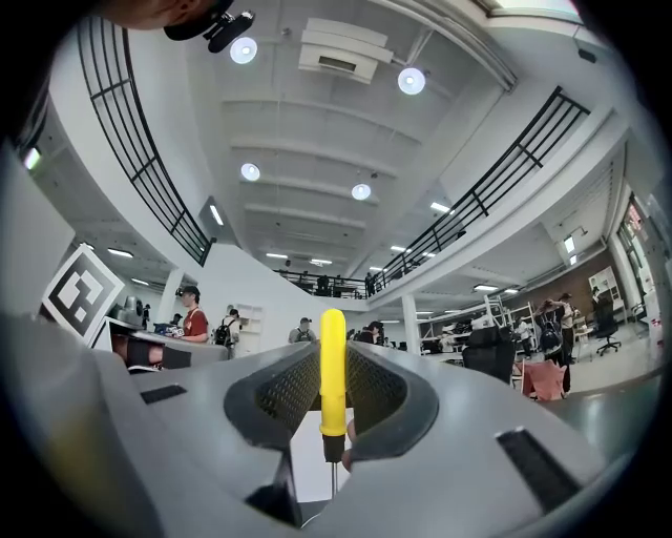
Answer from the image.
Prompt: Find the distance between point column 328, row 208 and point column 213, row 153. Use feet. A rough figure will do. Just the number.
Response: 14

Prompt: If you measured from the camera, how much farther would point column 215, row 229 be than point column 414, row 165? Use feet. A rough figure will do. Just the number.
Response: 7

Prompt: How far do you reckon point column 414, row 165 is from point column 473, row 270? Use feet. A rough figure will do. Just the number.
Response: 11

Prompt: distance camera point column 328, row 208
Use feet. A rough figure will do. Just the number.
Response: 19

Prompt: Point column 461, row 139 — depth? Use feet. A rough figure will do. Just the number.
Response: 8

